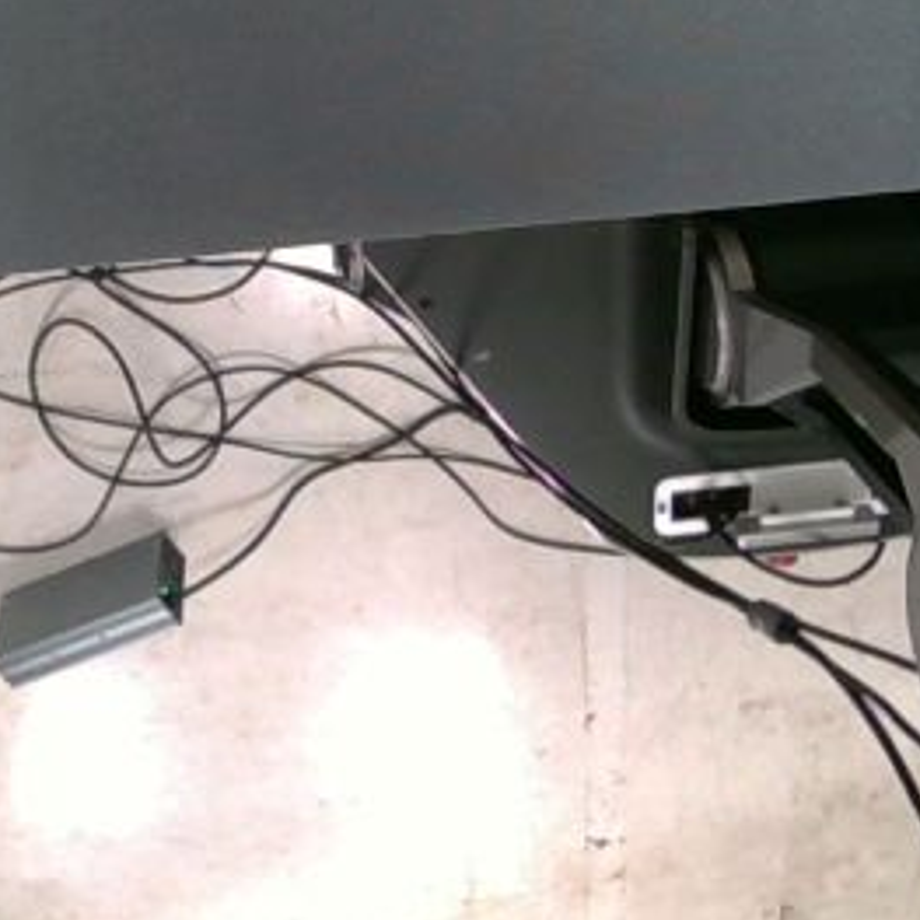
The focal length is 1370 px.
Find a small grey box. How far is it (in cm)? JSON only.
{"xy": [106, 599], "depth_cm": 149.2}
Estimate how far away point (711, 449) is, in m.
1.01
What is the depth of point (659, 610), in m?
1.60
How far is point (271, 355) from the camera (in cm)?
138.7
